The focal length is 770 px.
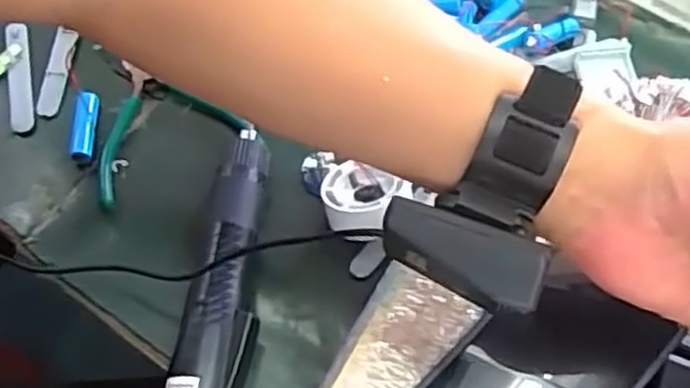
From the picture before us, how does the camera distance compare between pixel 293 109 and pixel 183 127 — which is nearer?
pixel 293 109

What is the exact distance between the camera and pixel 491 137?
0.32 meters

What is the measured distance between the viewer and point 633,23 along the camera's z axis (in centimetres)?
56.5

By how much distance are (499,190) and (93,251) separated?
272mm

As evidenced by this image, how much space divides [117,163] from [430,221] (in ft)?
0.84

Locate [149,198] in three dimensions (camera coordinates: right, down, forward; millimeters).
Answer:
(-128, 3, 502)

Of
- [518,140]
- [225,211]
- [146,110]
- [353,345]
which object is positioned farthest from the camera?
[146,110]

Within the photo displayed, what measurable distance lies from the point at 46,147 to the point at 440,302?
0.922 feet

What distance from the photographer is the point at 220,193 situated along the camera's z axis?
1.546 ft

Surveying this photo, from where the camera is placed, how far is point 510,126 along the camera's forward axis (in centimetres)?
31.7

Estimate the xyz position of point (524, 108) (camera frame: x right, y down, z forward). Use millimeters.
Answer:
(73, -35, 321)

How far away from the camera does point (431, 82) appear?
320 mm

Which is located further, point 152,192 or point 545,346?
point 152,192

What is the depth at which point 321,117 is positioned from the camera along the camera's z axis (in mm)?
337

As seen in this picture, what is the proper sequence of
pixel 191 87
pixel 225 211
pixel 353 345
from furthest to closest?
pixel 225 211 > pixel 353 345 > pixel 191 87

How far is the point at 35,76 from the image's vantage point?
0.53 meters

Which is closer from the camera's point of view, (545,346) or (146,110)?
(545,346)

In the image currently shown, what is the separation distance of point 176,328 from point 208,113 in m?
0.15

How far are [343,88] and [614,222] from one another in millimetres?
124

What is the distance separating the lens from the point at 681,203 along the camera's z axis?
311 millimetres

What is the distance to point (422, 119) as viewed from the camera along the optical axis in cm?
32.4

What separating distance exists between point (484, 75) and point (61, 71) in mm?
335

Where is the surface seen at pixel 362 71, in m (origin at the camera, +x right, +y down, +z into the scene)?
(0.007, -0.051, 0.322)
